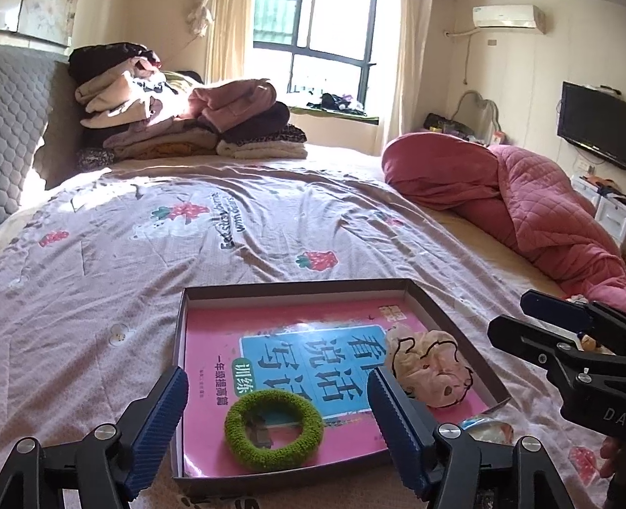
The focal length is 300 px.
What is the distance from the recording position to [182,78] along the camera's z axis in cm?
148.1

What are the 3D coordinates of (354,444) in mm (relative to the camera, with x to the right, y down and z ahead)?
(37, 150, 207)

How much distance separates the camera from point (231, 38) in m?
1.998

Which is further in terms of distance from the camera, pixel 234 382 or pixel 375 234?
pixel 375 234

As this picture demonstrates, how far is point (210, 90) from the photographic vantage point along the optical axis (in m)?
1.044

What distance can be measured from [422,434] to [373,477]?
0.536ft

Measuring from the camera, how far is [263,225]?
560 millimetres

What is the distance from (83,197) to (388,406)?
0.790m

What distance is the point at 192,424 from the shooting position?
200 mm

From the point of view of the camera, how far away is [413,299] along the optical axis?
401mm

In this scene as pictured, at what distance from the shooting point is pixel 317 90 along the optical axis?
306.2cm

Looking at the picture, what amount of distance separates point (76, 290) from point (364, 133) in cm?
305.1

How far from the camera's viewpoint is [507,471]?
2.13 inches

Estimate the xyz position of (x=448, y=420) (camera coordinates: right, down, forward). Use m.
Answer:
(0.132, 0.149, 0.233)

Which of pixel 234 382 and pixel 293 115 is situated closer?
pixel 234 382

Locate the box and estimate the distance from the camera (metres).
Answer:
(180, 346), 0.260 metres

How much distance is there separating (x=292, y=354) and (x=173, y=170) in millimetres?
712

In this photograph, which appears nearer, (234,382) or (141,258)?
(234,382)
